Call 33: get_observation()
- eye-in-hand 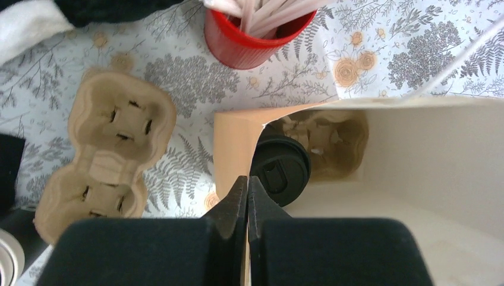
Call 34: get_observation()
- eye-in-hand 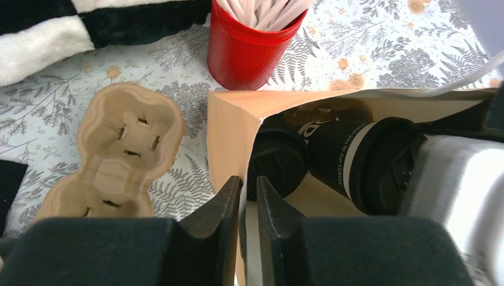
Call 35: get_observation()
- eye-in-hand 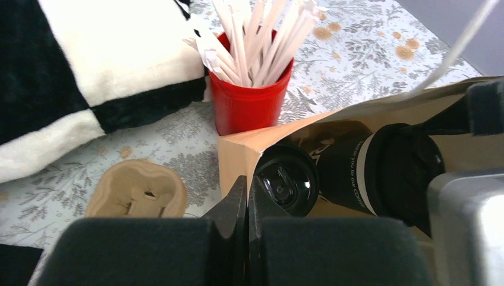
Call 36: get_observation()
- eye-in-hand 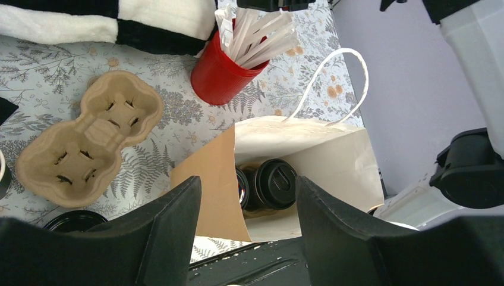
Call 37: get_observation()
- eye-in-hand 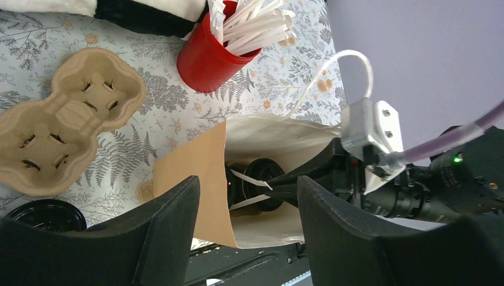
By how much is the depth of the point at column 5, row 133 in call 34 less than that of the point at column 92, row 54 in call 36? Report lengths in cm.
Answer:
13.3
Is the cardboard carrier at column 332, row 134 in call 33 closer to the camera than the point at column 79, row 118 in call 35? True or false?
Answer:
false
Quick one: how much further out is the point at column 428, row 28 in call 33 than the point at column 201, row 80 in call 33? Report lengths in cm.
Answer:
6.3
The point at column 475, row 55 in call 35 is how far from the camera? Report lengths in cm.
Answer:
56.3
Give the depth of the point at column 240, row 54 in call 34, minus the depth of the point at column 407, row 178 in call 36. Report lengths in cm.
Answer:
-49.9
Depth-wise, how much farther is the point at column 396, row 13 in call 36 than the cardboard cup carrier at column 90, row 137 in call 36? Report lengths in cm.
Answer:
41.7
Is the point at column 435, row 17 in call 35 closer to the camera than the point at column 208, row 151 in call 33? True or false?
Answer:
false
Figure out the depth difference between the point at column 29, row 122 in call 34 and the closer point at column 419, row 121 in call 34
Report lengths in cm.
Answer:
11.9
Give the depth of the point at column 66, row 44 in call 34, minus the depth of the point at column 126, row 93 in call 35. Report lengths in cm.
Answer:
-4.4
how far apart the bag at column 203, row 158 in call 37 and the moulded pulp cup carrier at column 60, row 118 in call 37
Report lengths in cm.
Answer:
21.8
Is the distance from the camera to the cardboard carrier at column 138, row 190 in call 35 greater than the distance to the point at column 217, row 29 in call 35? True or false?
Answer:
false
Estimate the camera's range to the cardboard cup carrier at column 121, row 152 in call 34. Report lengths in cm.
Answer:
31.6
